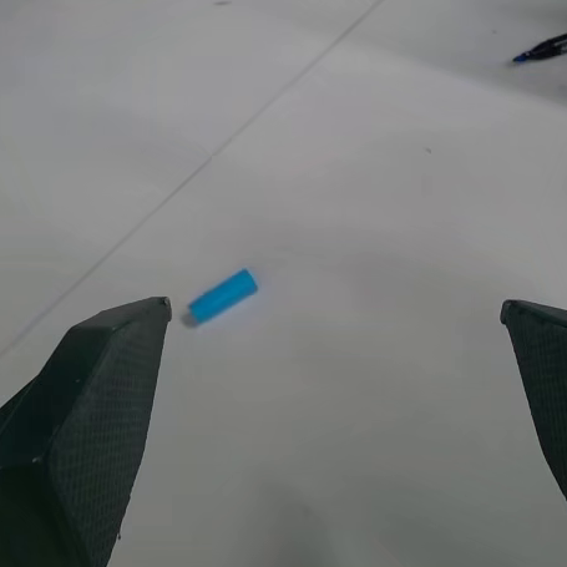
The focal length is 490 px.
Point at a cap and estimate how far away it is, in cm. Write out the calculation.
Location: (223, 297)
Edge pixels: (182, 321), (254, 278)
Size in pixels = √((254 - 182)² + (321 - 278)²) = 84 px
True size ≈ 3.9 cm
Distance = focal length × true size / size in pixels = 490 × 3.9 / 84 = 22.8 cm
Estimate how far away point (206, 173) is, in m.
0.287
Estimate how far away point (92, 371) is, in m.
0.066
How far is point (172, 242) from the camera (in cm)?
26.0
